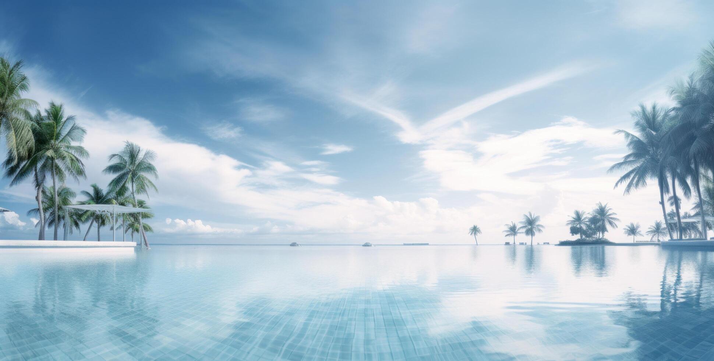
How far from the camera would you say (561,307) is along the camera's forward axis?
16.0ft

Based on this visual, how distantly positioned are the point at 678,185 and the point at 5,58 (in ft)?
146

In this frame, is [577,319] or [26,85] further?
[26,85]

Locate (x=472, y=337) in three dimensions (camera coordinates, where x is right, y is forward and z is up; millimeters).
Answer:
(1345, 3785, -1832)

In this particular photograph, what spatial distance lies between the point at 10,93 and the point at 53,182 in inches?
224

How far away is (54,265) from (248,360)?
12.0 m

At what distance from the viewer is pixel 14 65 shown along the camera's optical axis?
18219mm

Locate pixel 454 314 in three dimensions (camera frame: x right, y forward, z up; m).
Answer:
(1.40, 4.65, -1.93)

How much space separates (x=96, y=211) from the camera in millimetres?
31781

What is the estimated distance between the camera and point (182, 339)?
3.69m

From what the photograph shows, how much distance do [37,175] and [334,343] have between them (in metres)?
26.8

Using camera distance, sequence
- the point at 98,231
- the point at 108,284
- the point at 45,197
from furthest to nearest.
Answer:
1. the point at 98,231
2. the point at 45,197
3. the point at 108,284

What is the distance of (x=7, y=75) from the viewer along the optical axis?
17.8 metres

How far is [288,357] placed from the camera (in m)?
3.27

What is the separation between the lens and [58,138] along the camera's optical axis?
21266 millimetres

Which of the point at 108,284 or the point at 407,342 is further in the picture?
the point at 108,284

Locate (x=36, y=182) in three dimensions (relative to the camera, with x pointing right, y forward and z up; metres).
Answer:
(-20.72, 20.95, -0.11)

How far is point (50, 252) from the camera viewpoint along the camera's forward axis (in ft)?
56.4

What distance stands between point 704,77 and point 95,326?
28.2 meters

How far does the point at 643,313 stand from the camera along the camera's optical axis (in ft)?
14.4

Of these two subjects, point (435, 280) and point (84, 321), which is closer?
point (84, 321)

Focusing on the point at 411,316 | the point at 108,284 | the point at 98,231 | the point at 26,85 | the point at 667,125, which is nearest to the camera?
the point at 411,316

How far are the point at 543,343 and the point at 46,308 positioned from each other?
677 cm
